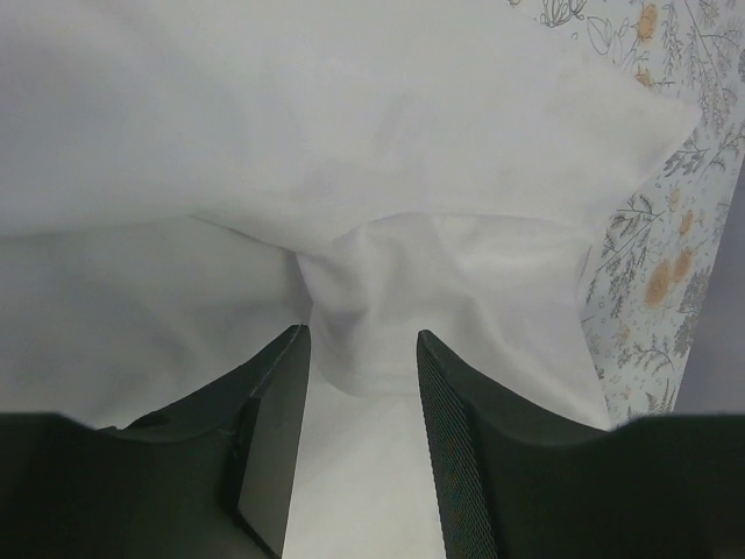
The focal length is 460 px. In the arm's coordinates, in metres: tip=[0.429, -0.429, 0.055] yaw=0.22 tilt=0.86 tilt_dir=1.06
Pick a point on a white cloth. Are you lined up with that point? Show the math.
White cloth: pixel (427, 156)
Going straight down, the gripper lands at: (319, 317)
Offset right in the picture ≈ 0.056 m
Offset up in the picture ≈ 0.057 m
Picture right, in the arm's axes = (cos(yaw), sin(yaw)) = (cos(0.22), sin(0.22)) = (0.976, 0.218)
Picture up, in the arm's axes = (-sin(yaw), cos(yaw)) = (-0.218, 0.976)
Move = offset right · picture right + offset up · picture up = 0.056 · (0.976, 0.218) + 0.057 · (-0.218, 0.976) = (0.042, 0.068) m
New position = tip + move = (0.429, -0.429) + (0.042, 0.068) = (0.471, -0.361) m
Distance to move = √(0.042² + 0.068²) = 0.080 m
Lined up (within 0.02 m)? 0.080 ≥ 0.02, so no
